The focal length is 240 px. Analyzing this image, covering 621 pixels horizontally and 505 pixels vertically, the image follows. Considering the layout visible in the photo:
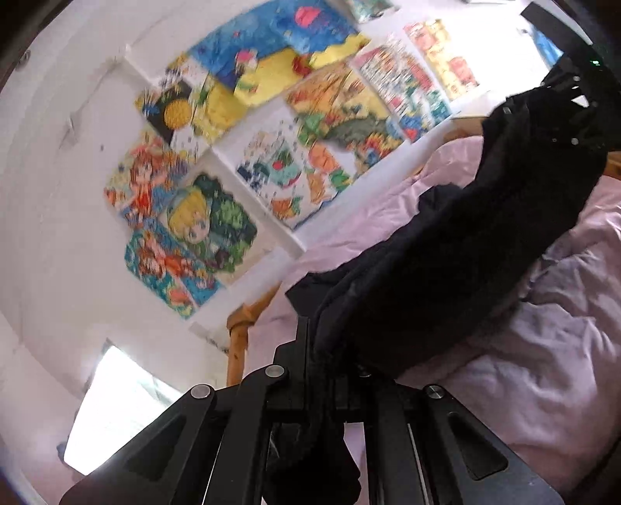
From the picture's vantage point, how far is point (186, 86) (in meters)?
0.48

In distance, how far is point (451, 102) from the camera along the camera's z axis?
27.63 inches

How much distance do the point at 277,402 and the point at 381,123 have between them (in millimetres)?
849

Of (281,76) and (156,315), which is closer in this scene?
(281,76)

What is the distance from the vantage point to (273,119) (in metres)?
0.61

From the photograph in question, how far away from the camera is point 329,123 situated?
2.144 feet

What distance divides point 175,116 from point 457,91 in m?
1.10

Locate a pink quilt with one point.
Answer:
(543,369)

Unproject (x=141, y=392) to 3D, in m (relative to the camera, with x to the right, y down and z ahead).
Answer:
(-0.987, 0.782, 0.934)

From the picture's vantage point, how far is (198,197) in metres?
0.64

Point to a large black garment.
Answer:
(458, 264)

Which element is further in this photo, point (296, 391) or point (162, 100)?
point (162, 100)

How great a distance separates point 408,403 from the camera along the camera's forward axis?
0.06 m

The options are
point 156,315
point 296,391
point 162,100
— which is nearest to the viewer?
point 296,391

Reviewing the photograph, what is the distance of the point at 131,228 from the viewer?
0.61 meters

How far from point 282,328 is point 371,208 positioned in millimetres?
452

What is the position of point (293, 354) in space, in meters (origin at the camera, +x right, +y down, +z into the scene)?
(-0.007, 0.038, 0.088)

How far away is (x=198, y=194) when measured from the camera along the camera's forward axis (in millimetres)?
642

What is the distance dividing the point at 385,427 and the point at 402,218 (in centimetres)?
63.8
